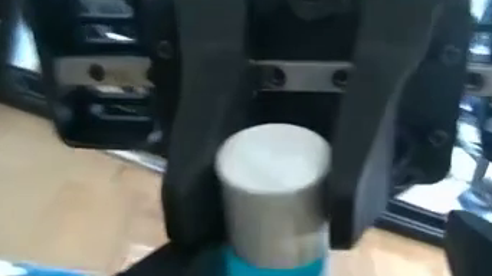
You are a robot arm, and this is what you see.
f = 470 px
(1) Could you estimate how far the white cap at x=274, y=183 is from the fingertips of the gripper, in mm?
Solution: 34 mm.
